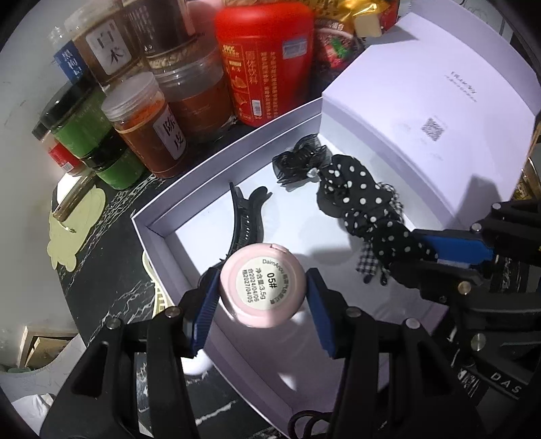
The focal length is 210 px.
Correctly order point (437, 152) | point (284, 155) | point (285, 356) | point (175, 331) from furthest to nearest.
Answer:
1. point (284, 155)
2. point (285, 356)
3. point (437, 152)
4. point (175, 331)

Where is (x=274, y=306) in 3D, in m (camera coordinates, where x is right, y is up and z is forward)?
(0.004, -0.044, 0.098)

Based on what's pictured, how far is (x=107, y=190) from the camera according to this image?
9.19 inches

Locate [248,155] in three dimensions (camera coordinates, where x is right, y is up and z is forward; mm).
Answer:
(-17, 61, 189)

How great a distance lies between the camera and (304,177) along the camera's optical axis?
7.85 inches

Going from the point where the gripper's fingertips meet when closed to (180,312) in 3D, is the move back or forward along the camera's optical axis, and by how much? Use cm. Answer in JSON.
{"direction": "back", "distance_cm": 5.6}

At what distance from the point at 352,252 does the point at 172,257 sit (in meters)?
0.177

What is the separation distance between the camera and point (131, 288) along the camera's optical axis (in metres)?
0.186

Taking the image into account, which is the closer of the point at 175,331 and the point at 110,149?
the point at 175,331

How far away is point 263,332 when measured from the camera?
6.49 inches

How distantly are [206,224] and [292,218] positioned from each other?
0.087 metres

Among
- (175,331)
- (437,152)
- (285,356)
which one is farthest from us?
(285,356)

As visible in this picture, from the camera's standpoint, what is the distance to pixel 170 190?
0.514ft

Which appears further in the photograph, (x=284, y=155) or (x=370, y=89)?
(x=284, y=155)

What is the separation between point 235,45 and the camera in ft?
0.442

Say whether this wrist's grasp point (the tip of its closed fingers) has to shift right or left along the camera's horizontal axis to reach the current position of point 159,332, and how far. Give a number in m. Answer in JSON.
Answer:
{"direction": "left", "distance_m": 0.039}

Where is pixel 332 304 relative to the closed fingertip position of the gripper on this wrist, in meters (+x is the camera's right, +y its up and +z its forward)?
(0.029, -0.003, -0.048)

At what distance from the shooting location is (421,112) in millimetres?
119

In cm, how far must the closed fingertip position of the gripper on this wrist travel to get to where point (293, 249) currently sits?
6.5

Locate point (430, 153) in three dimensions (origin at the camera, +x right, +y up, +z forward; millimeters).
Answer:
(131, 53, 121)

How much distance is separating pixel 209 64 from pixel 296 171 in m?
0.142

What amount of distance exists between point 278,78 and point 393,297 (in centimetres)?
24.3

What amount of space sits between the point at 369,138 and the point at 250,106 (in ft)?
0.434

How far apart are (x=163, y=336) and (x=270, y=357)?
133 mm

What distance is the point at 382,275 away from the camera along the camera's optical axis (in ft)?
0.567

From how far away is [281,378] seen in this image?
147 millimetres

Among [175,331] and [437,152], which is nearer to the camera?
[175,331]
